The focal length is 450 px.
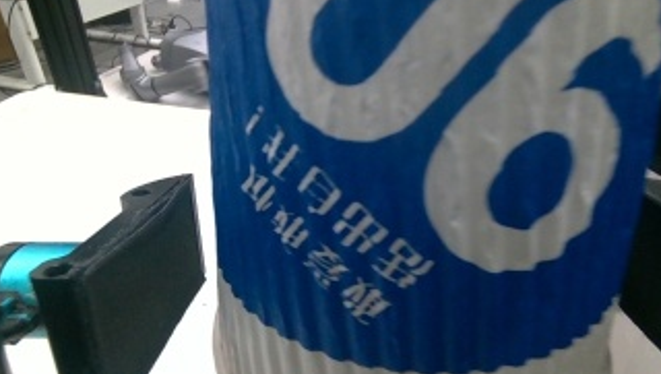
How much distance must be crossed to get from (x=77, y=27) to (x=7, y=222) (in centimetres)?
102.7

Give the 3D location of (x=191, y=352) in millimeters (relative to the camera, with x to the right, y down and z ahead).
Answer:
(-84, 101, 277)

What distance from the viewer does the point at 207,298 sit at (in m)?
0.313

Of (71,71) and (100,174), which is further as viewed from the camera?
(71,71)

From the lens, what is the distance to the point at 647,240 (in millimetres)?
78

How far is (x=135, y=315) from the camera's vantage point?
7.1cm

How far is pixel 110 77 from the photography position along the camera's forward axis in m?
2.100

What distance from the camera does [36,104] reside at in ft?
1.827

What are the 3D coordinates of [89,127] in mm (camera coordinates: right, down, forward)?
(-267, -67, 514)

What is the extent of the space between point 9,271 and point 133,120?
49.7 centimetres

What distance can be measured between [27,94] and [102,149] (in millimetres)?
204

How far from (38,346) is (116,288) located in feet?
0.878

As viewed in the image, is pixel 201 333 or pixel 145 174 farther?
pixel 145 174

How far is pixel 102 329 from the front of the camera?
0.063 m

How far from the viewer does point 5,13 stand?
72.95 inches

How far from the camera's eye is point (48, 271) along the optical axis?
0.064 meters

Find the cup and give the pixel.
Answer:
[416, 199]

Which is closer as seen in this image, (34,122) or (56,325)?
(56,325)
